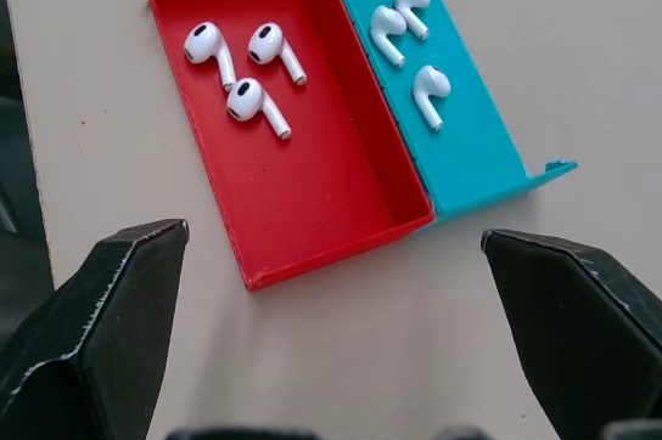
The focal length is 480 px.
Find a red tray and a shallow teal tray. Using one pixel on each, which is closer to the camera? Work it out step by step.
Red tray: at (324, 196), depth ≈ 20.6 cm
Shallow teal tray: at (470, 162), depth ≈ 22.7 cm
Compare the depths: 20.6 < 22.7
Closer to the camera: red tray
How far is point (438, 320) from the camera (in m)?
0.20
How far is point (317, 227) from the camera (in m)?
0.20
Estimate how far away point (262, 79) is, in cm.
21.7
